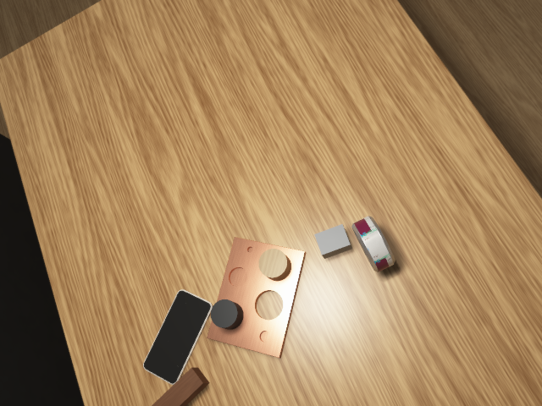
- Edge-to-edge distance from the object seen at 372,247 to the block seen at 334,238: 1.2 centimetres
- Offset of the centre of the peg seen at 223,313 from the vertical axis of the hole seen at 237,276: 6.6 centimetres
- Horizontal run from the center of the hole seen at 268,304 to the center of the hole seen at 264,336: 5.1 centimetres
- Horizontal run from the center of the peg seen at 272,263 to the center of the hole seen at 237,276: 7.1 centimetres
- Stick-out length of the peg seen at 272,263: 3.4 centimetres
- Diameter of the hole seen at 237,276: 3.3 centimetres
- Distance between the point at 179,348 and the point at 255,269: 18.5 centimetres
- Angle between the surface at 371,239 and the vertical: 86 deg
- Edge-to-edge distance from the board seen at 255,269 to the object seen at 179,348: 0.7 centimetres
